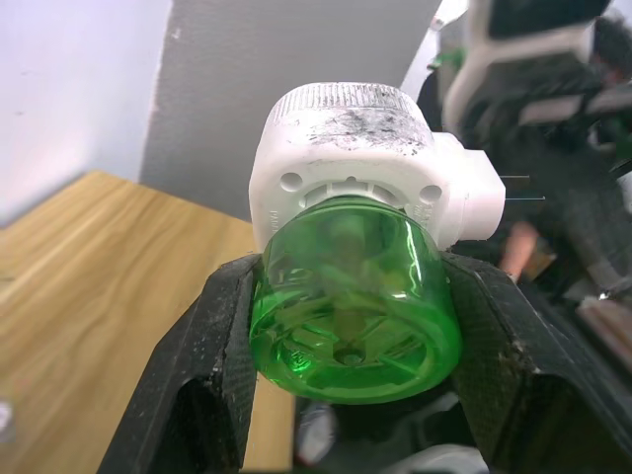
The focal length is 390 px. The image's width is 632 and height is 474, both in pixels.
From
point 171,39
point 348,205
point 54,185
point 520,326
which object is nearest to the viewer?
point 520,326

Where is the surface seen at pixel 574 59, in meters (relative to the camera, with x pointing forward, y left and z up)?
(0.131, -0.090, 0.060)

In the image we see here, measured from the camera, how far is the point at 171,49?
0.63 meters

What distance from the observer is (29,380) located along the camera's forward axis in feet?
0.84

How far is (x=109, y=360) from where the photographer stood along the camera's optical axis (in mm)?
290

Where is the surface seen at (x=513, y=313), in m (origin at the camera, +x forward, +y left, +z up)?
(0.064, -0.033, -0.013)

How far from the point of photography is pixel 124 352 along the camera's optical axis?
30.2cm

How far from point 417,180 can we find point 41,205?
44.2 cm

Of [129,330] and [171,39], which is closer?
[129,330]

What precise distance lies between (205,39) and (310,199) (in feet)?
2.04

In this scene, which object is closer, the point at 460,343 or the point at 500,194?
the point at 460,343

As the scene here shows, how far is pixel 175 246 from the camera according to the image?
0.44m

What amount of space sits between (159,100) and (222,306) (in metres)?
0.70

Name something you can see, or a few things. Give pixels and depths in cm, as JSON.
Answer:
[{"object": "translucent green liquid bottle", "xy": [353, 287], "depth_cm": 6.9}]

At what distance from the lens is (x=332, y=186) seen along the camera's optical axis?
3.68 inches

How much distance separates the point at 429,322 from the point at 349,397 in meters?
0.03

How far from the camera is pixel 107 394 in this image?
0.882 feet

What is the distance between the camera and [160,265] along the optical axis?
401 mm
